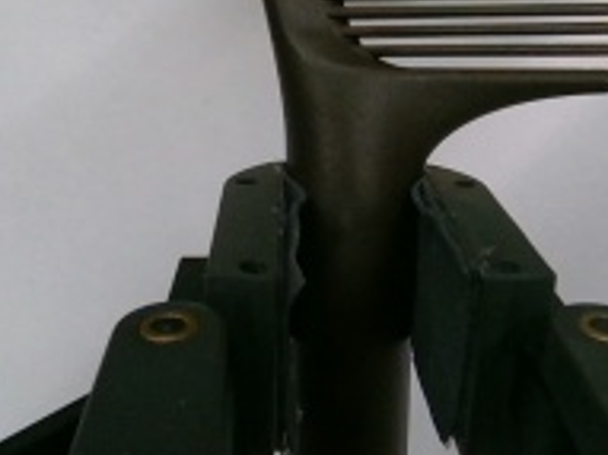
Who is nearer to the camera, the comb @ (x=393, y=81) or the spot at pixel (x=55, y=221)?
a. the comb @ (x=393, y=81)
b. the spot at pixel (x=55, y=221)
a
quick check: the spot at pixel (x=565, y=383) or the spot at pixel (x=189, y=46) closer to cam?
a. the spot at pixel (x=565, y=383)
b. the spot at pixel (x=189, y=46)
a
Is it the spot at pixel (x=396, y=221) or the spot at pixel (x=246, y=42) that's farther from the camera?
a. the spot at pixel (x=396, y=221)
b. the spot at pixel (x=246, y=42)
b
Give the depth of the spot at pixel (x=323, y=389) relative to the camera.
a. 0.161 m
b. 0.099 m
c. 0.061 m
b
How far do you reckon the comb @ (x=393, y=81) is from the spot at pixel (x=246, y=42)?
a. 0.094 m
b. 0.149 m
b
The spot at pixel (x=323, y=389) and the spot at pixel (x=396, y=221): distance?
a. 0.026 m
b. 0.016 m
a
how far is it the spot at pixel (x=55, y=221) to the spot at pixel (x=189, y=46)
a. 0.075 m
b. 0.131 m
a
